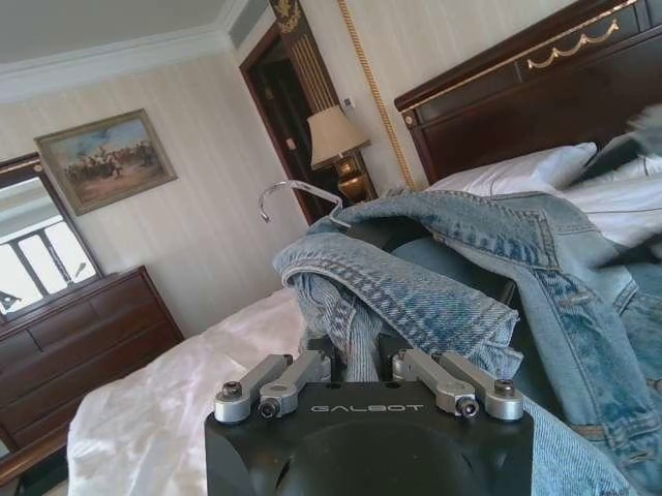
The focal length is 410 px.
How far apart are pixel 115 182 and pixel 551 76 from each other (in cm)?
294.0

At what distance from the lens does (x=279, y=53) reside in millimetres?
3390

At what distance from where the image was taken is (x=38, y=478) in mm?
2303

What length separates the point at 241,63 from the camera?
357.0 centimetres

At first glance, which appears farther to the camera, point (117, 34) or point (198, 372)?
point (117, 34)

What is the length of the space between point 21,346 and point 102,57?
214.0cm

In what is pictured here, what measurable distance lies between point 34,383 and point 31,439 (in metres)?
0.34

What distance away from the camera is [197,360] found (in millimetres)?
1285

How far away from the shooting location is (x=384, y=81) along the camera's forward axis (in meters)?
2.41

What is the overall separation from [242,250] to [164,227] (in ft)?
2.22

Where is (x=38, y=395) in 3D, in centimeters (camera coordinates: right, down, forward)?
(-177.5, 85.6, 245.4)

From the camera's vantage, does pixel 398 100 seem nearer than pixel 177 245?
Yes

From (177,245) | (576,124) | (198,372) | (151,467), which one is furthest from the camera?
(177,245)

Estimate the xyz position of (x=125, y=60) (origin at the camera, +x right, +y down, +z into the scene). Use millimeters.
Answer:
(-1598, -1510, 3140)

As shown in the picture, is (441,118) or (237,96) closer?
(441,118)

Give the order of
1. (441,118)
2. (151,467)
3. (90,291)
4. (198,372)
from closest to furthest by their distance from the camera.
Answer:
(151,467), (198,372), (441,118), (90,291)

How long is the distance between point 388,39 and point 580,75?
1.06 metres

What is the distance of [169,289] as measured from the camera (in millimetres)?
3300

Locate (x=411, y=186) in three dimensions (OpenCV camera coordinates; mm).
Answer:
(503, -429, 2576)

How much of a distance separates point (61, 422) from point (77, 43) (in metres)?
2.54

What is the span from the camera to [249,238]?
12.025ft

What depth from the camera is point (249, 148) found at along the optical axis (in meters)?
3.68

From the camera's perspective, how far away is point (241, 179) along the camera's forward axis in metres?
3.63
